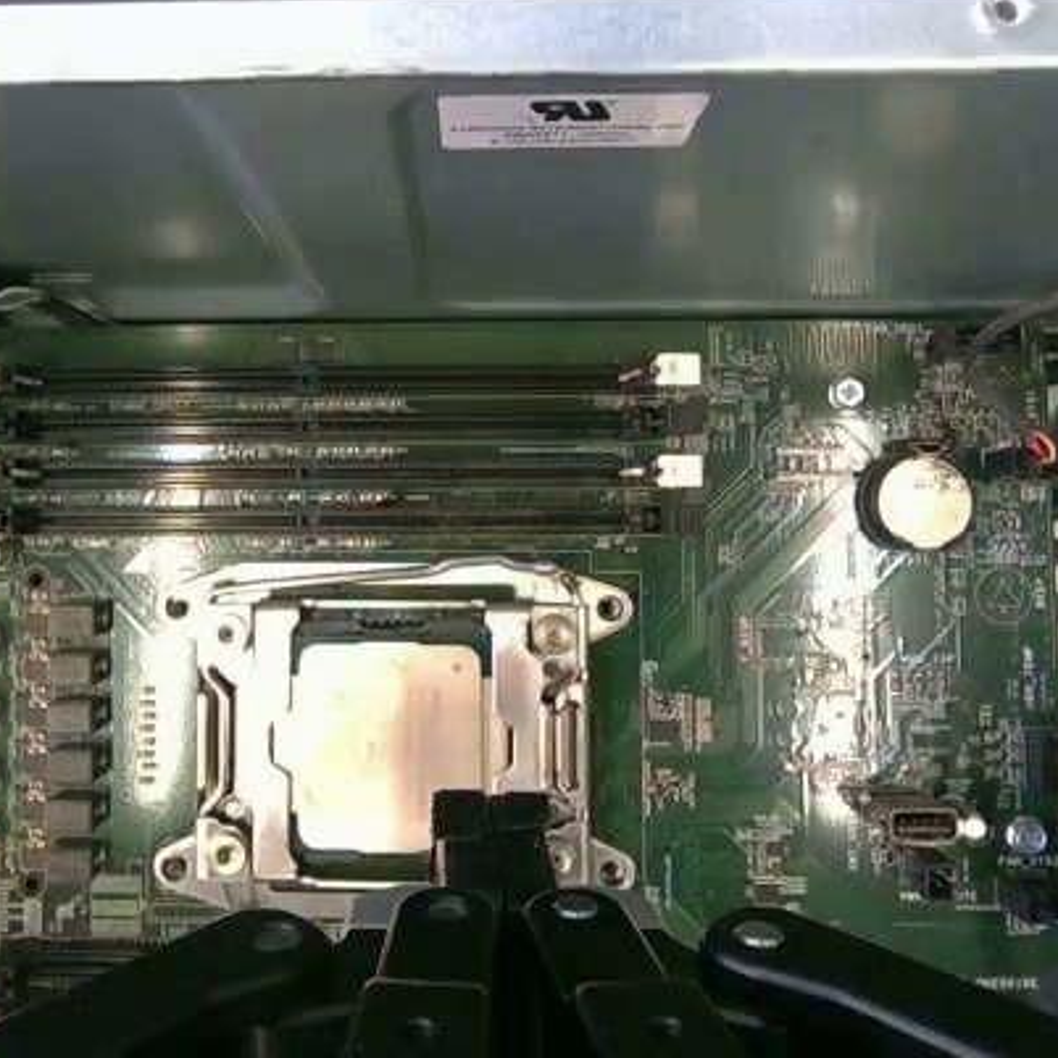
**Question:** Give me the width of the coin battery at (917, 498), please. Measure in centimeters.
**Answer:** 2.4

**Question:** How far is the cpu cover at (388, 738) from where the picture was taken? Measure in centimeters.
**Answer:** 21.7

